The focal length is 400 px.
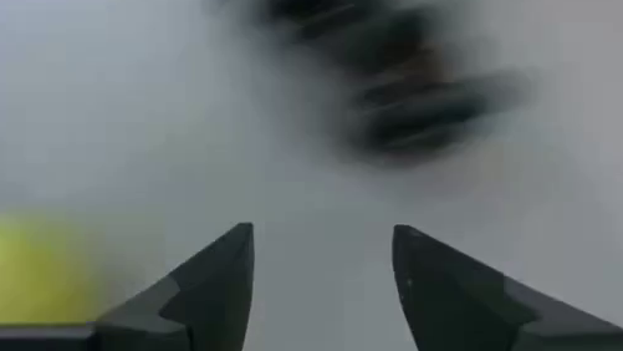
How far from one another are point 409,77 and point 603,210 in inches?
4.49

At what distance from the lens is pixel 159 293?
0.066m

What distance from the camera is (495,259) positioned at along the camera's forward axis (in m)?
0.190

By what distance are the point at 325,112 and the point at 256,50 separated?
46 millimetres

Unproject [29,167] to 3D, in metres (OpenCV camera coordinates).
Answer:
(-0.136, -0.004, 0.185)

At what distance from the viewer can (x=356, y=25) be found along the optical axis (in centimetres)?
16.4

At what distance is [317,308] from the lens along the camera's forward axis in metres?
0.185

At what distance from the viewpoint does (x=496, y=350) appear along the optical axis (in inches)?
2.51

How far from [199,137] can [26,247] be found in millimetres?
92

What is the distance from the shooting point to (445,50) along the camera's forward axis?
198 millimetres

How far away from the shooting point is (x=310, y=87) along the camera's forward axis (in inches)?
7.68

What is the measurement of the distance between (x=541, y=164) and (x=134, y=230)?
19.4 cm

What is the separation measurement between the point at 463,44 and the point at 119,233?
0.188 m

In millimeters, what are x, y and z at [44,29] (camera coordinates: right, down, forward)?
(-135, -74, 193)

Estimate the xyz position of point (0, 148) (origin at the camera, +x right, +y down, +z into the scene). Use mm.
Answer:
(-151, -13, 186)

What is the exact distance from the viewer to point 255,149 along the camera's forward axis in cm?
19.1

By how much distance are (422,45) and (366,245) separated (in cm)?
9.2

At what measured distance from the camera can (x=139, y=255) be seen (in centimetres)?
18.3
